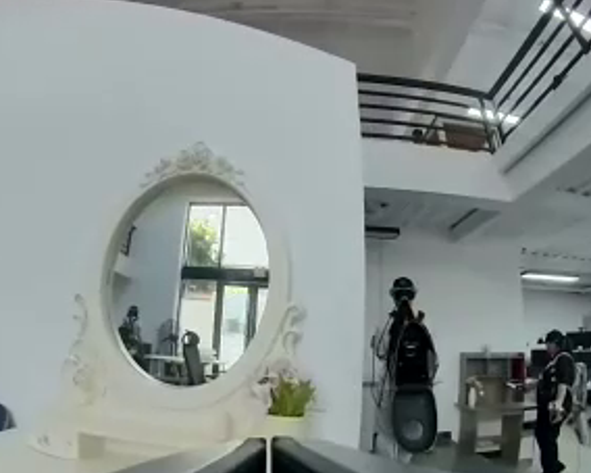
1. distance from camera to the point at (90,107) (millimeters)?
999 mm
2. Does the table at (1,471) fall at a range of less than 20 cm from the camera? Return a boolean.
false
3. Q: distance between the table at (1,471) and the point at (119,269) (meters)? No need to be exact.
0.60 m
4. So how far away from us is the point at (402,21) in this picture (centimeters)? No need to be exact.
464 cm
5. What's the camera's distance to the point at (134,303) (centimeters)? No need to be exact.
81 cm
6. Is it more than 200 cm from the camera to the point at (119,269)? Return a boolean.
false
